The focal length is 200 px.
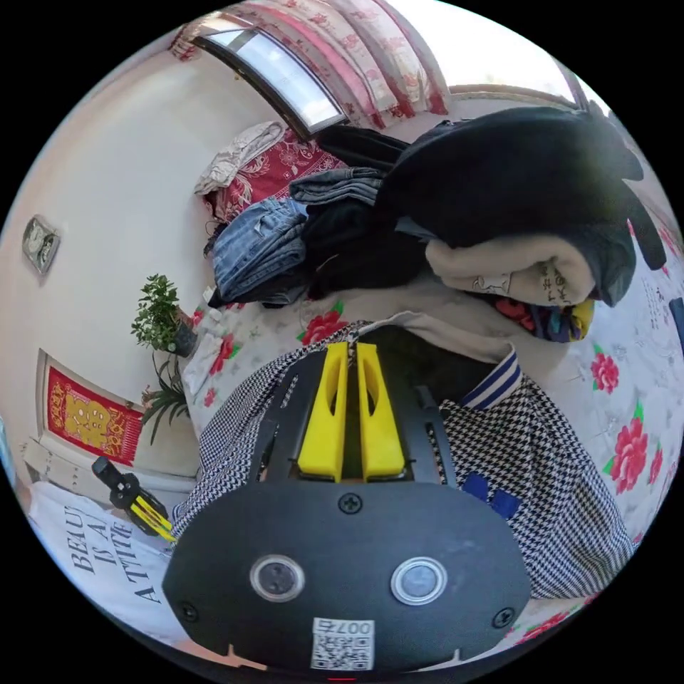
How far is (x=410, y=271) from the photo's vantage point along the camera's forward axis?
345 millimetres

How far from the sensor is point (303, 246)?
36.4 centimetres

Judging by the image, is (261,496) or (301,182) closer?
(261,496)

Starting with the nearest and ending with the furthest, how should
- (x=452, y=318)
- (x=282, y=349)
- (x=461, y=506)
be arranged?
(x=461, y=506) < (x=452, y=318) < (x=282, y=349)

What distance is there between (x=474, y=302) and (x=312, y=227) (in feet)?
1.008

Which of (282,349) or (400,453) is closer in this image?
(400,453)

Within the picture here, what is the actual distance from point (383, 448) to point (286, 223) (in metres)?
0.440

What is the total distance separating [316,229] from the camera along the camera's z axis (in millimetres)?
318

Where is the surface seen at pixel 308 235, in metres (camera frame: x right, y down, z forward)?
(-0.061, -0.211, 0.334)

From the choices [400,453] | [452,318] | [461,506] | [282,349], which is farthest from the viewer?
[282,349]

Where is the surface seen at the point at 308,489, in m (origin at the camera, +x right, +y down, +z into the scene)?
(-0.009, 0.039, 0.047)

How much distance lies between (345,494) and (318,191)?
39.4 cm

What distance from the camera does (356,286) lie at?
42.6cm

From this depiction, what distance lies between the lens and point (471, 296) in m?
0.283

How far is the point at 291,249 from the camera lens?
36.0 cm

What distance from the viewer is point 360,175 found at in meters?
0.254

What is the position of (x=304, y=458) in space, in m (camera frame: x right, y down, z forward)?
(-0.013, 0.037, 0.062)

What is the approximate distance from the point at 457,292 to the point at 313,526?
0.364 meters

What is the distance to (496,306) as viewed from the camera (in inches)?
9.66

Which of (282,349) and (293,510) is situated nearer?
(293,510)

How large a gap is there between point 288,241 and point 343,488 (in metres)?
0.420

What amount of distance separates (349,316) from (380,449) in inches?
14.19

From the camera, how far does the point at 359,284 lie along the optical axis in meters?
0.416
